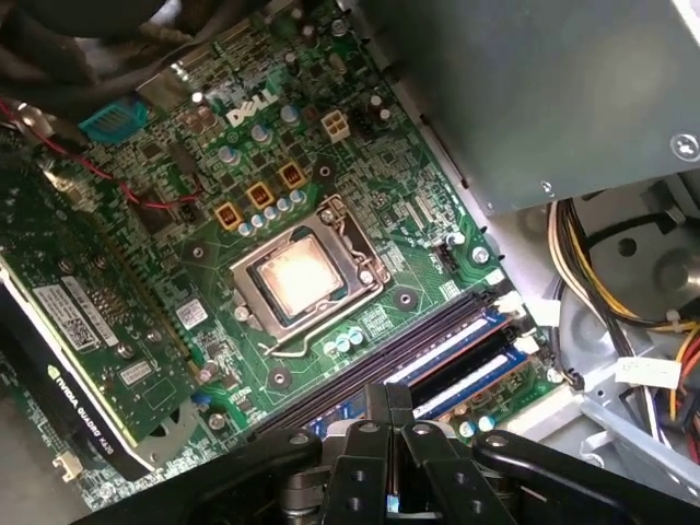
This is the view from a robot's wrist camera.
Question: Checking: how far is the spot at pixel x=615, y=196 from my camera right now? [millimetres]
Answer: 225 millimetres

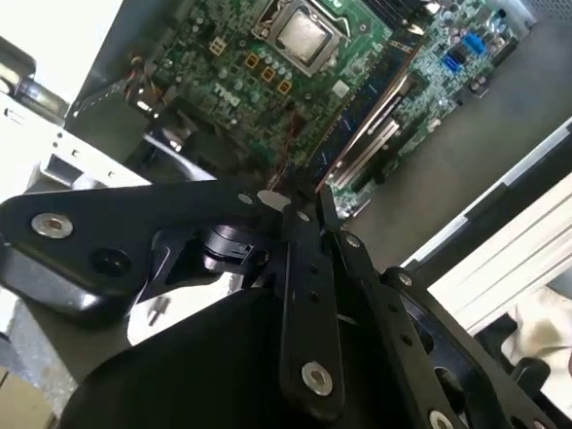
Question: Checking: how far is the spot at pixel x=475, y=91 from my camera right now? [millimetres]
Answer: 353 millimetres

